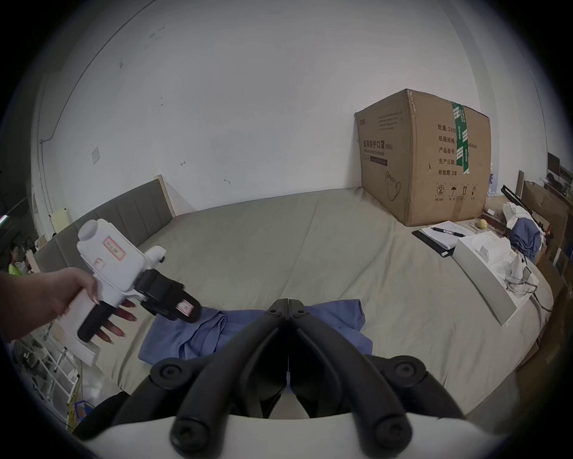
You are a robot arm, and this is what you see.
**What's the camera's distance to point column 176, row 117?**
Roughly 90.9 centimetres

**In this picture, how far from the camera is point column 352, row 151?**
Roughly 97.3 centimetres

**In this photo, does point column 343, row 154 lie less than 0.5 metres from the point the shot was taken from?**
No

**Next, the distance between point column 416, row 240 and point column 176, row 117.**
Roughly 158.9 centimetres

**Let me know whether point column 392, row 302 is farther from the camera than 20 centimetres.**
Yes

